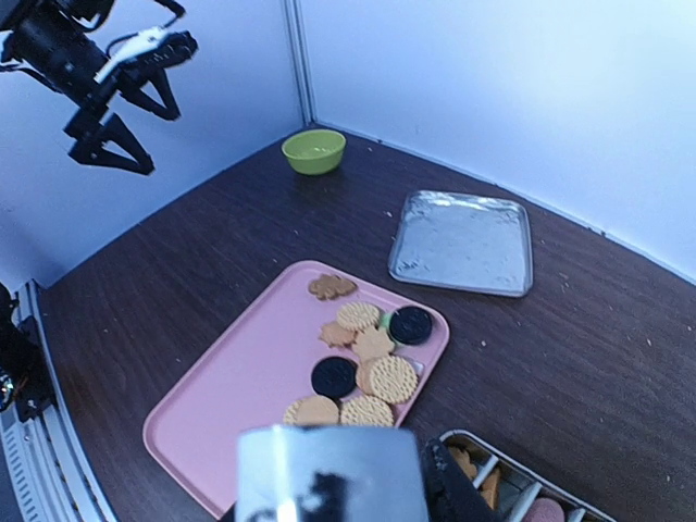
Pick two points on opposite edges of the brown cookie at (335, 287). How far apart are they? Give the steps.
Actual size ≈ 6.0 cm
Edge pixels: (308, 287), (357, 287)
Size in the image = 357 − 308 = 49 px
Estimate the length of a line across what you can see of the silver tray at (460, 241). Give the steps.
Actual size ≈ 18.9 cm
Edge pixels: (398, 233), (531, 251)
Size in the image = √((531 − 398)² + (251 − 233)²) = 134 px
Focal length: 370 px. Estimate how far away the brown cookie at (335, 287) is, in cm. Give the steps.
Depth = focal length × actual size / size in the image = 370 × 6.0 / 49 = 45.3 cm
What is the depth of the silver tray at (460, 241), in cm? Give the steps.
Depth = focal length × actual size / size in the image = 370 × 18.9 / 134 = 52.2 cm
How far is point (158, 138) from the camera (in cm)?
61.7
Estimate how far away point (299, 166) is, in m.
0.62
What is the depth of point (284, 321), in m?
0.42
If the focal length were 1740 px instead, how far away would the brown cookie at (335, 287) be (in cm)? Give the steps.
Depth = focal length × actual size / size in the image = 1740 × 6.0 / 49 = 213.1 cm
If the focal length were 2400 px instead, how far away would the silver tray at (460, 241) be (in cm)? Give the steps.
Depth = focal length × actual size / size in the image = 2400 × 18.9 / 134 = 338.5 cm
